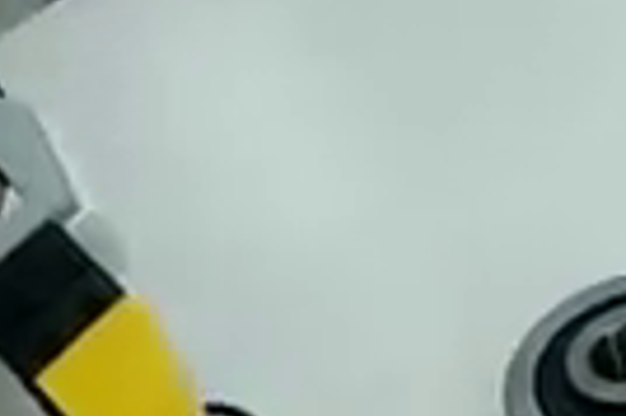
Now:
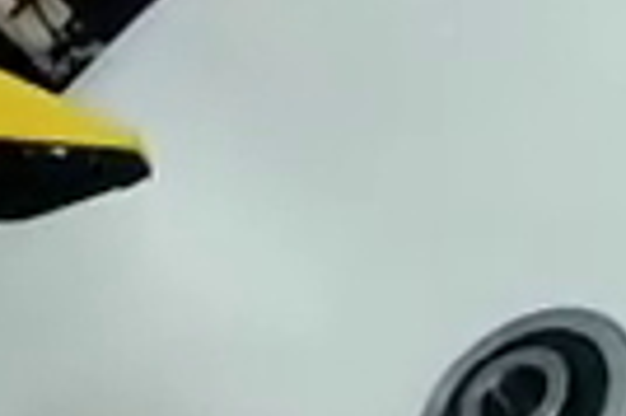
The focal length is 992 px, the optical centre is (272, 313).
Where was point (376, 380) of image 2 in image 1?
[458, 300]
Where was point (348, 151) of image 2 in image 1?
[462, 63]
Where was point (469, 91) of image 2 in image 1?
[603, 36]
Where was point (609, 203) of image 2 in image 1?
out of view
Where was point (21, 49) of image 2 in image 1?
out of view
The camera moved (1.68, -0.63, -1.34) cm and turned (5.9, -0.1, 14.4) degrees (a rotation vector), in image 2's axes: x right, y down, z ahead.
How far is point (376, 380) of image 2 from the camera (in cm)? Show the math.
Same point in image 1: (458, 300)
Lens distortion: small
With the camera's turn undone = (458, 300) rotated by (-5.9, 0.1, -14.4) degrees = (464, 355)
Disparity in x = 464 - 376 = 88 px
Pixels from centre = 464 - 272 = 192 px
Depth = (focal length * move right - pixels from centre * move ahead) / disparity = (992 * 1.68 - 192 * (-1.34)) / 88 = (1666.56 - (-257.28)) / 88 = 1923.84 / 88 = 21.9 cm
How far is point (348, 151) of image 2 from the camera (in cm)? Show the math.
Same point in image 1: (462, 63)
Lens distortion: too large to triangulate
Depth ~ 29.7 cm
